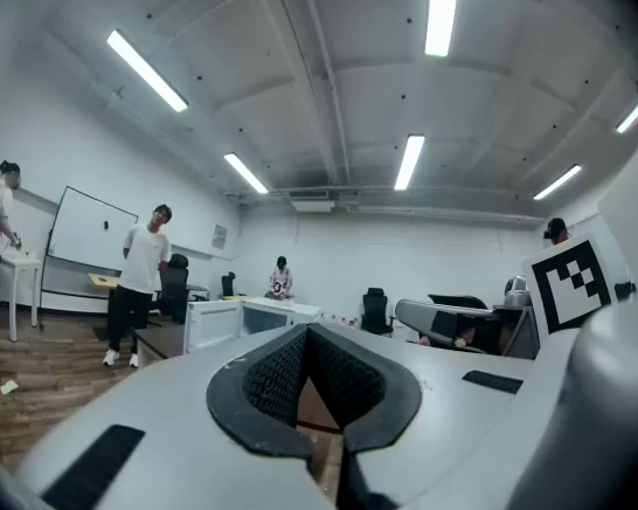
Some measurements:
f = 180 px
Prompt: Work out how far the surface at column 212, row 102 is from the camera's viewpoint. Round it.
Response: 6 feet

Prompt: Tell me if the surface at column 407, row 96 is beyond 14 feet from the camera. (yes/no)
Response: no

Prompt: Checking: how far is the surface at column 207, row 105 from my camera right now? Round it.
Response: 6 feet

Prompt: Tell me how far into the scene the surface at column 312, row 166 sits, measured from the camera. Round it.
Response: 11 feet

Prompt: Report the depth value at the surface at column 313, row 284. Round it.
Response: 14 feet

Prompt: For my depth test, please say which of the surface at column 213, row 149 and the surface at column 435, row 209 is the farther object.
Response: the surface at column 435, row 209

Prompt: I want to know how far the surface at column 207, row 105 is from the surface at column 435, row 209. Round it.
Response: 15 feet

